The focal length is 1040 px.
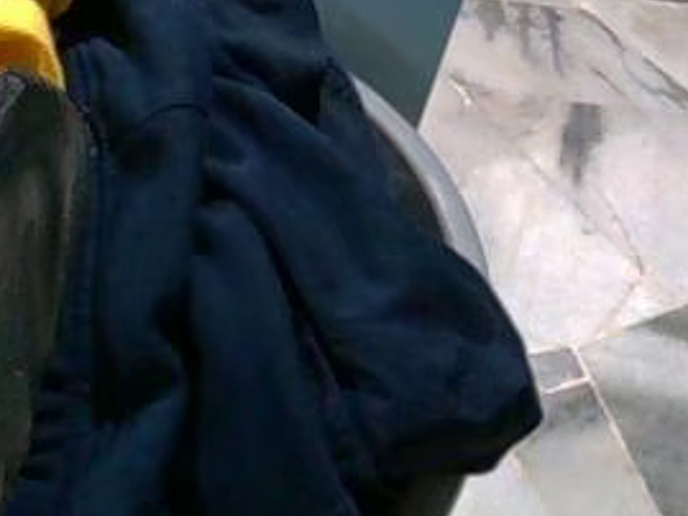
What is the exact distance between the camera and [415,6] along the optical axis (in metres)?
0.488

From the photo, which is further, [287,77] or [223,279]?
[287,77]

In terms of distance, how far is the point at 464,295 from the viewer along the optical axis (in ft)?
0.925

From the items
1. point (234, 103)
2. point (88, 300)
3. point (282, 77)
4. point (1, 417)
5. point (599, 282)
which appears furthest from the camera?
point (599, 282)

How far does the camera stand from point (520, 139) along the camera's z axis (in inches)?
49.67

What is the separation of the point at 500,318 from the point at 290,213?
7.0 centimetres

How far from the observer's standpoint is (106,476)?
9.70 inches

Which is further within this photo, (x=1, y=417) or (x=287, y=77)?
(x=287, y=77)

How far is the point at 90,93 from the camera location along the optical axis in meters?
0.271

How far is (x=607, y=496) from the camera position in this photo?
0.989 m

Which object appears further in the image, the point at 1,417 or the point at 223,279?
the point at 223,279

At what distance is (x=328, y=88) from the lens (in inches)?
13.55

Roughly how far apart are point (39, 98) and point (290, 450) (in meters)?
0.170

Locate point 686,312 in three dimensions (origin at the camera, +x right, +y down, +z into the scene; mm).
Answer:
(368, 57, 1130)

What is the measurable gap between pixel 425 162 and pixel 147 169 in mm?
199

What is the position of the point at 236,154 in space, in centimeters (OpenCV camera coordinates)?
(-2.9, -2.8, 27.7)

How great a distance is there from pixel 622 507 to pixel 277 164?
793mm

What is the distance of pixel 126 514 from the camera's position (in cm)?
24.5

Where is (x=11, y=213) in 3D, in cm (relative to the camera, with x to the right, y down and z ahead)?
(-2.6, -0.4, 8.1)

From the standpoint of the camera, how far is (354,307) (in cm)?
26.3

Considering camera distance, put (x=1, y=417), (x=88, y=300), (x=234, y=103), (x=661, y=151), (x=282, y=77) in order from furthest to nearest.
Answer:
(x=661, y=151) → (x=282, y=77) → (x=234, y=103) → (x=88, y=300) → (x=1, y=417)

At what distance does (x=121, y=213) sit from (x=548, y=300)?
0.900 m

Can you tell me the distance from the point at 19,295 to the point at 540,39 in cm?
137.7
